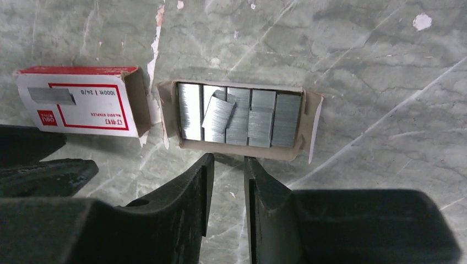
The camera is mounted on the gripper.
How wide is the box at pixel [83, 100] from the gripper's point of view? ~39 millimetres
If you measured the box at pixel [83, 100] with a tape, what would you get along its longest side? ~72 millimetres
